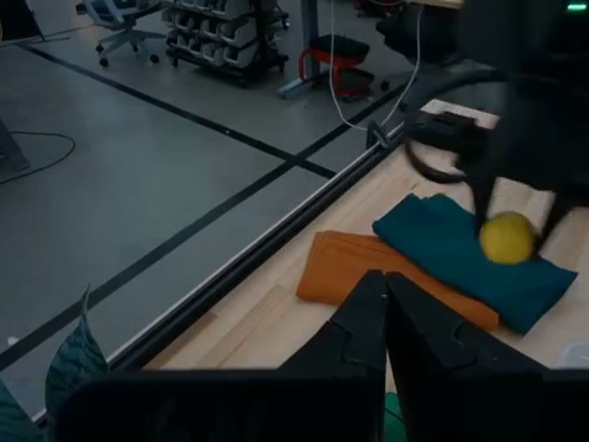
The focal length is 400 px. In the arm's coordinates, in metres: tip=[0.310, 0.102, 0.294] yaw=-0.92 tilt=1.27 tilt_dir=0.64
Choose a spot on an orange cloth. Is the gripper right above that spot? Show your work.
Orange cloth: at (346, 265)
Where the gripper would land: below the image
Error right in the image ≈ -0.002 m
Error up in the image ≈ 0.297 m
Image right, in the arm's axes = (cos(yaw), sin(yaw)) = (cos(-0.92), sin(-0.92)) = (0.606, -0.796)
Image up, in the arm's axes = (-sin(yaw), cos(yaw)) = (0.796, 0.606)
Move = error right * image right + error up * image up = -0.002 * (0.606, -0.796) + 0.297 * (0.796, 0.606) = (0.235, 0.182) m
Goal = tip + move = (0.310, 0.102) + (0.235, 0.182) = (0.545, 0.284) m
Distance to move = sqrt(0.235^2 + 0.182^2) = 0.297 m
Lined up (within 0.02 m)? 0.297 >= 0.02, so no
